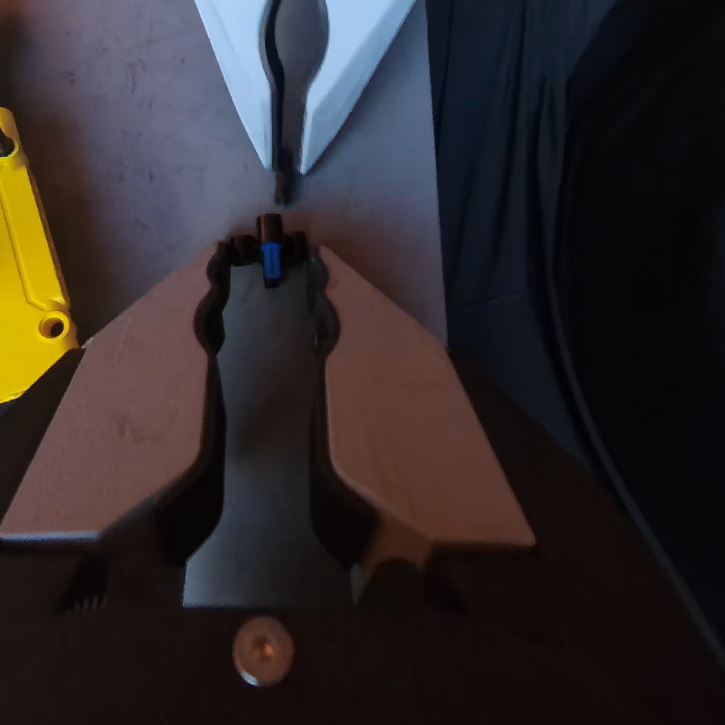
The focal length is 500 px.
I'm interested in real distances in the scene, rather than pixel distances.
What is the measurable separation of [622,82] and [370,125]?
0.556 ft

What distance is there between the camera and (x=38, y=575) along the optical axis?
5.7 cm

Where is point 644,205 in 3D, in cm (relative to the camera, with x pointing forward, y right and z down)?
(22.4, 11.1, -6.6)

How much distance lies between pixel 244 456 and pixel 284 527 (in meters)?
0.022

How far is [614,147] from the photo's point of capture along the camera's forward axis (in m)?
0.244

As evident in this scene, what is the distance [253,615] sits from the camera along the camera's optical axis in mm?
55

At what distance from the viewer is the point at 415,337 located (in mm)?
101

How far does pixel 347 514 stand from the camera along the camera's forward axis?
7.4 cm

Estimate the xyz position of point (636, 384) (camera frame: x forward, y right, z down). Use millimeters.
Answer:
(235, 108, 6)

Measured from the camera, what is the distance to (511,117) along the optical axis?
271 millimetres

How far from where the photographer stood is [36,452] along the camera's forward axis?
0.226 feet

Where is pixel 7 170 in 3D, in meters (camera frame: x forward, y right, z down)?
(0.105, -0.087, -0.047)

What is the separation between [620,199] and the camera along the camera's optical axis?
234mm

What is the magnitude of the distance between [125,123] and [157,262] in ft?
0.159

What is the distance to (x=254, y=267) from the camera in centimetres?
14.8

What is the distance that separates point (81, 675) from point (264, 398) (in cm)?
10.0

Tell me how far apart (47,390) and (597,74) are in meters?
0.306
